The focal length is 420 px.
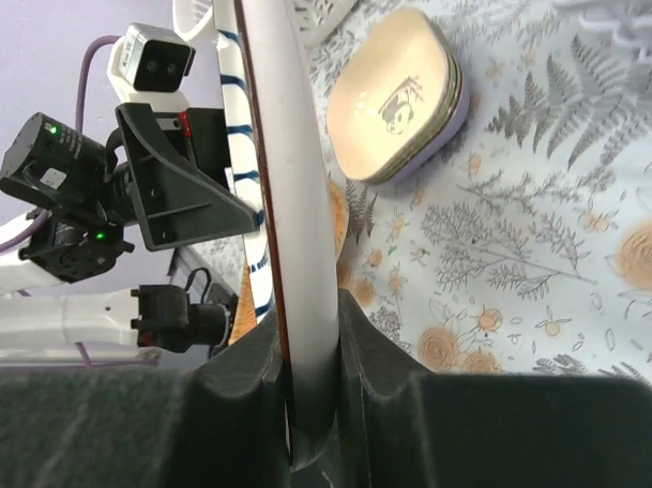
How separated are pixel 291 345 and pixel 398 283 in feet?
1.061

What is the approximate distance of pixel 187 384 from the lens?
36mm

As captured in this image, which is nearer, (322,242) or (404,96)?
(322,242)

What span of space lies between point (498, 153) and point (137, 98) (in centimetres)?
28.8

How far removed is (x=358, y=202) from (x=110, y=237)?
0.253 metres

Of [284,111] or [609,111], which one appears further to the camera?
[609,111]

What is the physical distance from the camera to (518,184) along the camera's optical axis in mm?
326

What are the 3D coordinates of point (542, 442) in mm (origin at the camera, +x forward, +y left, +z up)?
(31, -16, -15)

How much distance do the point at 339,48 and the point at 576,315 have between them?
0.438 m

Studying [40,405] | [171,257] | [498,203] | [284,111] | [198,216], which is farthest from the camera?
[171,257]

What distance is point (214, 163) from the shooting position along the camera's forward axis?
33.7 centimetres

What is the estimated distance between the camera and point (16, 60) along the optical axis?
2.179 feet

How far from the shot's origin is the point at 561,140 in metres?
0.306

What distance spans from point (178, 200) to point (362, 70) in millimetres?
258

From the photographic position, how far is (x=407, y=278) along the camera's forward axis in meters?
0.397

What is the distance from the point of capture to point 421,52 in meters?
0.399

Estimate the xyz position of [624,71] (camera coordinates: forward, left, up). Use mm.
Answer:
(281, -200, 116)

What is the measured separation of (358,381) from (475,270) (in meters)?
0.296

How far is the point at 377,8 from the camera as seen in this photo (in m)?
0.506

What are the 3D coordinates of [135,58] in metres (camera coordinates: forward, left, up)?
(0.306, 0.141, 0.137)

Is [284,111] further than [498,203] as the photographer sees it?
No

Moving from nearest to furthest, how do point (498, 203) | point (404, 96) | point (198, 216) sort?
point (198, 216) → point (498, 203) → point (404, 96)

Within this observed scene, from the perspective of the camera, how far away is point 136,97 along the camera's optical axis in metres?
0.315
